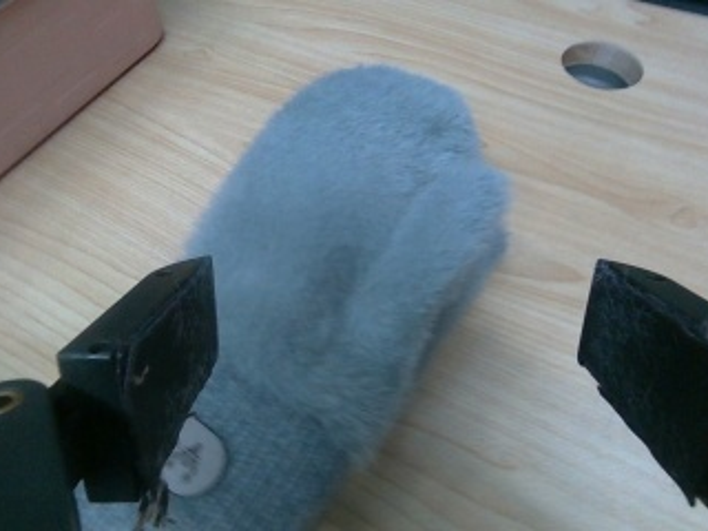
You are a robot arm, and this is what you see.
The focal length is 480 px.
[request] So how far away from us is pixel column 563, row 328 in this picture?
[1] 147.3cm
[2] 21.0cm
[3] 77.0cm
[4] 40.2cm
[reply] 2
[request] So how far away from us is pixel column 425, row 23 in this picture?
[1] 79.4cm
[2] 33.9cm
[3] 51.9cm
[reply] 2
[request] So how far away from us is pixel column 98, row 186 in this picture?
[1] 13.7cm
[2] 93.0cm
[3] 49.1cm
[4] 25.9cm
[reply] 4
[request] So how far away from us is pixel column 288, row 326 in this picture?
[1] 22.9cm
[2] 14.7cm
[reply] 2
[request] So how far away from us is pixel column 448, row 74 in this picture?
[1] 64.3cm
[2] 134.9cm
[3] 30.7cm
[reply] 3
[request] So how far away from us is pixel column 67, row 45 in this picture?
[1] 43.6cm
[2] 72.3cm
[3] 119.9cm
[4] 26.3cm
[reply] 4
